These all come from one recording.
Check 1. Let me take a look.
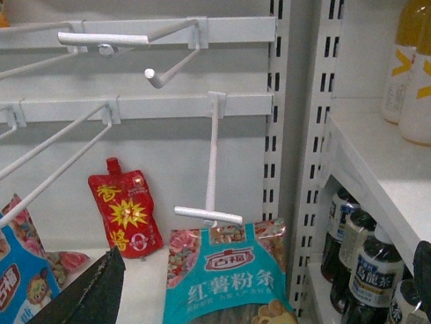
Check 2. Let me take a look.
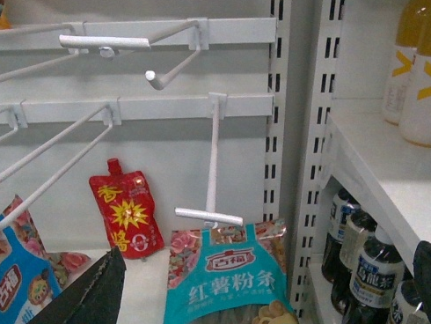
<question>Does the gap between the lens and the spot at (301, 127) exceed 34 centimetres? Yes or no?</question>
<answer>Yes.</answer>
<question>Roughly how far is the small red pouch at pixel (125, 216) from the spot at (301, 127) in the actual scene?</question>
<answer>Approx. 32.1 centimetres.</answer>
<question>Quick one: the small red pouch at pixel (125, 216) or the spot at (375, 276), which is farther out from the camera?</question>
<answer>The small red pouch at pixel (125, 216).</answer>
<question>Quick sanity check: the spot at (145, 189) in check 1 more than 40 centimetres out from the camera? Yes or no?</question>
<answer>Yes.</answer>
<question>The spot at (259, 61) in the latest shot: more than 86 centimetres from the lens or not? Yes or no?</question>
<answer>No.</answer>
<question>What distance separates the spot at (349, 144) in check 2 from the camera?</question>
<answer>Approx. 42.9 centimetres.</answer>
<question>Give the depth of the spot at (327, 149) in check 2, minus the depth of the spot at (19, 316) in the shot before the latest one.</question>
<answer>19.3 centimetres.</answer>
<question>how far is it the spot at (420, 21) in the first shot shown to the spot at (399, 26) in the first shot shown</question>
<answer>Approx. 3.8 centimetres.</answer>
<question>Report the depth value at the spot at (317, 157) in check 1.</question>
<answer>Approx. 57.1 centimetres.</answer>
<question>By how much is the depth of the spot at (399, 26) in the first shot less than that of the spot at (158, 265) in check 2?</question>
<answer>15.0 centimetres.</answer>
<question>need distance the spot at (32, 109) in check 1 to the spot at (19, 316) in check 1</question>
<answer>Approx. 27.0 centimetres.</answer>
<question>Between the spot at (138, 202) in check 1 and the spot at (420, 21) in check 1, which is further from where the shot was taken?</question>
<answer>The spot at (138, 202) in check 1.</answer>
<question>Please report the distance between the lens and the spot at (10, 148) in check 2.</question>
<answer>Approx. 53.7 centimetres.</answer>
